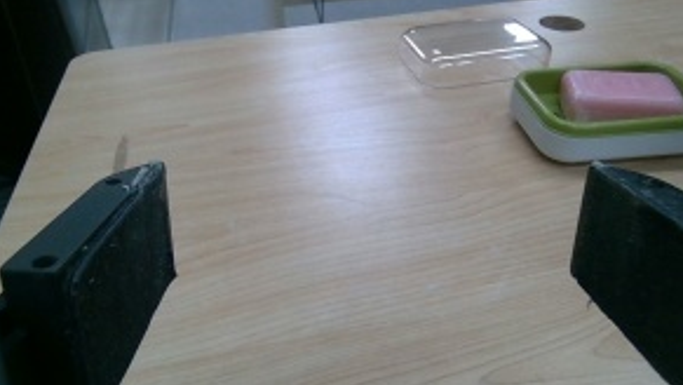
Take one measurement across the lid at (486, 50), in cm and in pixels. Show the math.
Physical size ≈ 13.5 cm
Edges: (403, 59), (548, 45)
Size in pixels = √((548 − 403)² + (59 − 45)²) = 146 px
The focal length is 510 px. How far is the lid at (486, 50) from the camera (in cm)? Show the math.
Distance from the camera = focal length × physical size / size in pixels = 510 × 13.5 / 146 = 47.2 cm
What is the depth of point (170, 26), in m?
2.417
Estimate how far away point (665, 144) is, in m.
0.345
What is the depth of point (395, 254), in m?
0.304
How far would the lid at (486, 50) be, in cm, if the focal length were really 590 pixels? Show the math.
Distance from the camera = focal length × physical size / size in pixels = 590 × 13.5 / 146 = 54.6 cm
